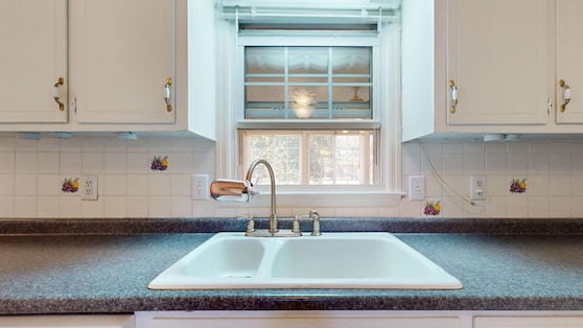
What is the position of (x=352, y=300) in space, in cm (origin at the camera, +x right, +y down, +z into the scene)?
(14, 32, 70)

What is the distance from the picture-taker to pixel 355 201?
4.67 ft

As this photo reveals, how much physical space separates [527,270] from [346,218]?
2.23 feet

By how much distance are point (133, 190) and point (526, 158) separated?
184 cm

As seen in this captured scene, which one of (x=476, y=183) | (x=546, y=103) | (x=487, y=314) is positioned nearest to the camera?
(x=487, y=314)

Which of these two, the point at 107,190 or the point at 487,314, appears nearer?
the point at 487,314

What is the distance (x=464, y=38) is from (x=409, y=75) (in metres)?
0.28

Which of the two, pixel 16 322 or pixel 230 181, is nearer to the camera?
pixel 16 322

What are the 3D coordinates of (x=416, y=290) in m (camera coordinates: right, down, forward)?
(0.31, 0.31, 0.73)

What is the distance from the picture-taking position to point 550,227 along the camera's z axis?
4.42ft

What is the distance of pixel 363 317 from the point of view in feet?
2.38

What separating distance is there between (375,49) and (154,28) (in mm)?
991

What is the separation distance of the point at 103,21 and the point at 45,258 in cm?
84

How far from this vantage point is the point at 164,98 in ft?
3.64

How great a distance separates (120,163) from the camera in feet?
4.74

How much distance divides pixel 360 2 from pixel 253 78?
2.04 feet

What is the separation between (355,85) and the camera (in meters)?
1.55

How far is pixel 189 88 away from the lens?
1.14 meters

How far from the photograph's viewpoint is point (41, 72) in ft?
3.73

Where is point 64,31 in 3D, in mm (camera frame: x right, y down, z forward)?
(-802, -466, 1132)

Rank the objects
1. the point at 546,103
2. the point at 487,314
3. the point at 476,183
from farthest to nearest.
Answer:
the point at 476,183, the point at 546,103, the point at 487,314

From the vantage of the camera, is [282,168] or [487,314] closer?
[487,314]

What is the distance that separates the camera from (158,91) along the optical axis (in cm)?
111
